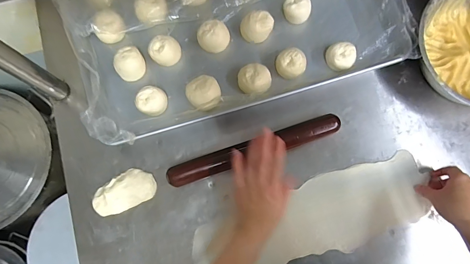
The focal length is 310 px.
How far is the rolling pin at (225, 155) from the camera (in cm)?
56.3
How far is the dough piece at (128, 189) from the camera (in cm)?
55.5
